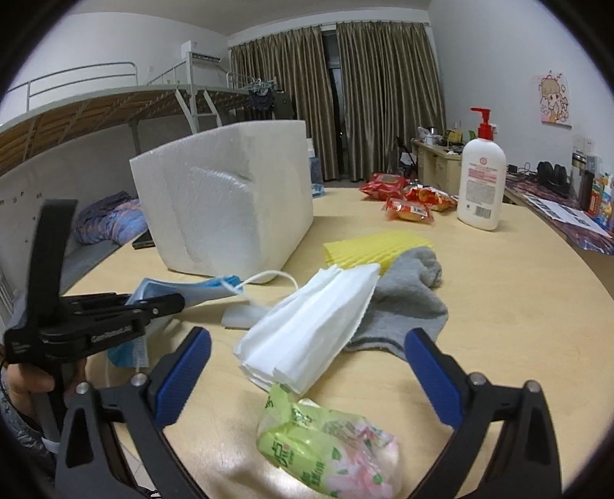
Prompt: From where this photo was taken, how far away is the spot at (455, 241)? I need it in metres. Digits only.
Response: 0.28

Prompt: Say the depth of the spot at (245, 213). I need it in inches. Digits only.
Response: 8

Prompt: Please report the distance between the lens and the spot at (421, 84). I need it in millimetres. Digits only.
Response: 2378

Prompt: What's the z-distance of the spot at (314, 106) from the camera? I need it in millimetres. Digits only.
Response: 3054

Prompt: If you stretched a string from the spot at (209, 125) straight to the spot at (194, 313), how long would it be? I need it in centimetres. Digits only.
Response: 361

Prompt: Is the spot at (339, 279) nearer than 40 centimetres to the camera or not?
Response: Yes.

